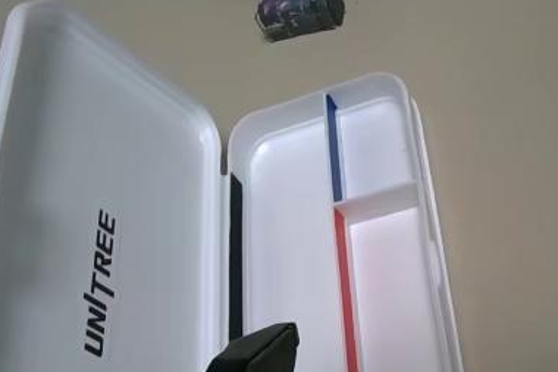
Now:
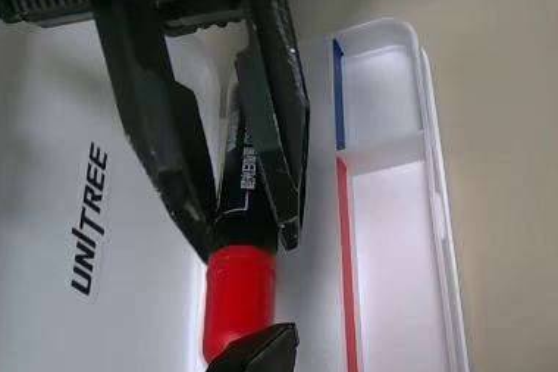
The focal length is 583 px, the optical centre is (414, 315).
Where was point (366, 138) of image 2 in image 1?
[362, 189]
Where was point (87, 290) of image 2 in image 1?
[99, 352]
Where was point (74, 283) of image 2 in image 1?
[86, 346]
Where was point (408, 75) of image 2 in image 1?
[399, 125]
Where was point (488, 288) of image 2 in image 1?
[485, 330]
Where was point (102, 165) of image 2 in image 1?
[110, 230]
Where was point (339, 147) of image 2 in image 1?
[337, 199]
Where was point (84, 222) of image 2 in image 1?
[95, 287]
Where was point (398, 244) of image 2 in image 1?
[396, 290]
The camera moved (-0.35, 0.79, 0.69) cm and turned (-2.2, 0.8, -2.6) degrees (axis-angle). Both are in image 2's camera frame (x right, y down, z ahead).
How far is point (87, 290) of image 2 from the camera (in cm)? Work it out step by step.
In image 1: (99, 352)
Lens distortion: small
Corrected for the turn = (99, 352) rotated by (2.2, -0.8, 2.6) degrees = (88, 315)
Parallax in y = 315 - 290 = 25 px
Pixels from centre = 315 - 315 = 0 px
Depth = (focal length · move down - pixels from centre · move ahead) / parallax = (583 · 0.79 - 0 · 0.69) / 25 = (460.57 - 0) / 25 = 460.57 / 25 = 18.4 cm
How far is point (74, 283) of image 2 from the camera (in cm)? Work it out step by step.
In image 1: (86, 346)
Lens distortion: small
Corrected for the turn = (86, 346) rotated by (2.2, -0.8, 2.6) degrees = (75, 309)
Parallax in y = 309 - 283 = 26 px
Pixels from centre = 309 - 315 = -6 px
Depth = (focal length · move down - pixels from centre · move ahead) / parallax = (583 · 0.79 - (-6) · 0.69) / 26 = (460.57 - (-4.14)) / 26 = 464.71 / 26 = 17.9 cm
